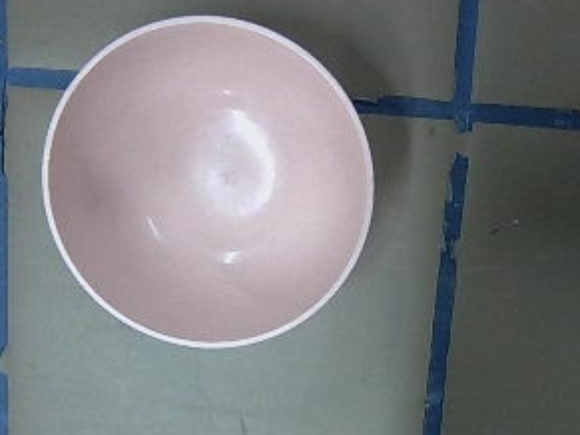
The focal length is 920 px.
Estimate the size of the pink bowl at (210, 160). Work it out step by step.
Physical span ≈ 15.1 cm
Edges: (207, 16), (207, 346)
Span in the image = 346 − 16 = 330 px
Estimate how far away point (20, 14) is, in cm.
46.5
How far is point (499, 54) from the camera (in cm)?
46.9
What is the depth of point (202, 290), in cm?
46.9
